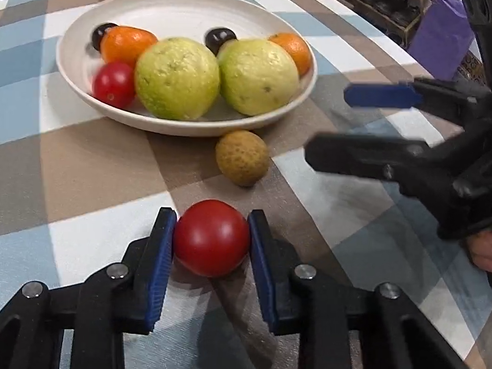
Q1. Should a rope on the white plate located at (171, 12) be pulled rightwards to centre it in the frame?
A1. yes

Q2. Pulling the white plate located at (171, 12) toward the side edge of the photo it's farthest from: left or right?
A2. right

